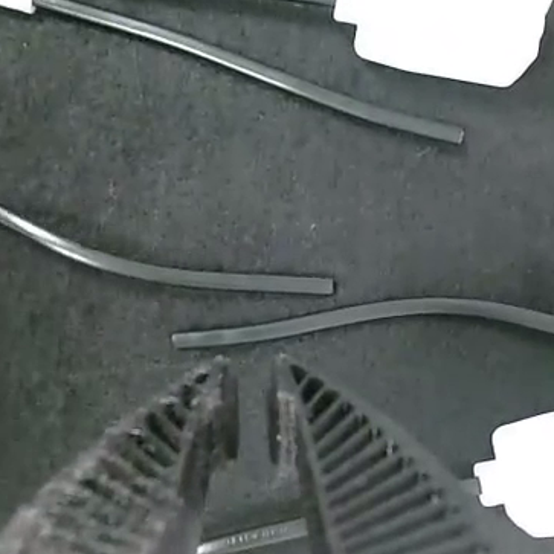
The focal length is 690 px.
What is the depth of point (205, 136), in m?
0.203
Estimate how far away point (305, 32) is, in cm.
20.4
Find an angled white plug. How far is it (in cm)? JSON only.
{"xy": [438, 9], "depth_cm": 18.8}
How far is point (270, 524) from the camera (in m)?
0.195
